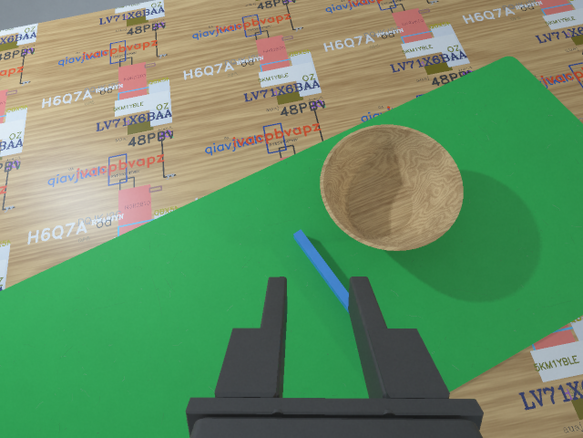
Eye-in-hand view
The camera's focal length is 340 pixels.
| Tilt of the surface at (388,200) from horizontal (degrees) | 0 degrees |
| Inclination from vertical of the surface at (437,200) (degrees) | 30 degrees |
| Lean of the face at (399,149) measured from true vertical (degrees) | 30 degrees |
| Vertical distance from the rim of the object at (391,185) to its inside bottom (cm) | 4.3 centimeters |
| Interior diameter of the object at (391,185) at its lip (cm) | 10.8 centimeters |
